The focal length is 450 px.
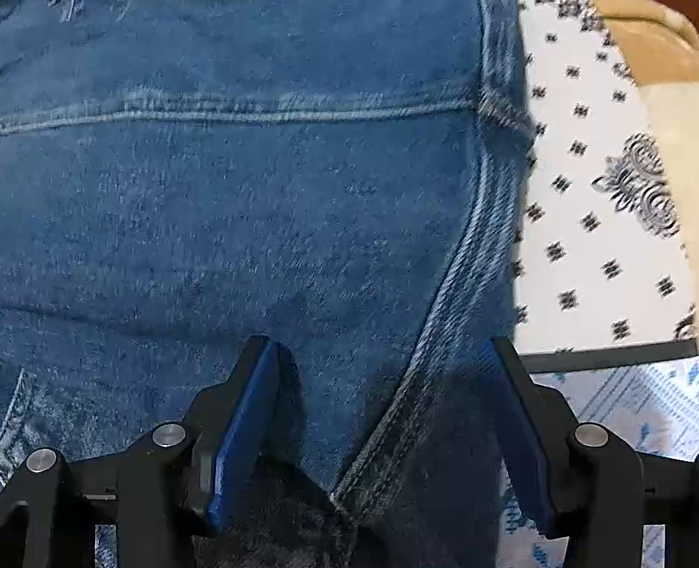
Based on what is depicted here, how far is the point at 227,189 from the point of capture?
0.140m

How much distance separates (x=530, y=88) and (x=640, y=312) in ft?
0.341

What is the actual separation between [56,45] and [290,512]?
0.246 meters

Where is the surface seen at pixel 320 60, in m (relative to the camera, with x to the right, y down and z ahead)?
(-0.012, -0.086, 0.160)

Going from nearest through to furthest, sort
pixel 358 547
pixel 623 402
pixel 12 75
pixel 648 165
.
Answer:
pixel 358 547 < pixel 623 402 < pixel 648 165 < pixel 12 75

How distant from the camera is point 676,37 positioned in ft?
0.636

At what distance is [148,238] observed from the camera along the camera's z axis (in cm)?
13.3

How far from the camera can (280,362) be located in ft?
0.404

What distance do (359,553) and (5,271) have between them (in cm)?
14.7

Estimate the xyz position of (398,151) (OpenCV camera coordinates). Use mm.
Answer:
(16, -43, 143)

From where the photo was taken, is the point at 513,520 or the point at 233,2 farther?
the point at 233,2

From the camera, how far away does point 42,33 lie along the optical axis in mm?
188

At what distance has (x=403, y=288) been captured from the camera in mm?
129

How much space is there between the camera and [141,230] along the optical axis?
13.4 cm

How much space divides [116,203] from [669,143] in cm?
22.3

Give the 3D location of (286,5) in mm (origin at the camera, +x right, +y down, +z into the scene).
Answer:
(-31, -126, 177)

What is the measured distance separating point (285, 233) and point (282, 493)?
0.243 ft

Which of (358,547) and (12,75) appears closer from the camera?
(358,547)

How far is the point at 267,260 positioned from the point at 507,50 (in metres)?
0.119

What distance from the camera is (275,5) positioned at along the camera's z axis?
17.8cm

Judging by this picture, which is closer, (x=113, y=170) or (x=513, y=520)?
(x=513, y=520)

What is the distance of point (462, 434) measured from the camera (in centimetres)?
11.8

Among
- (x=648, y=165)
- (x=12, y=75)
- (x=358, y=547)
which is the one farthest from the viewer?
(x=12, y=75)
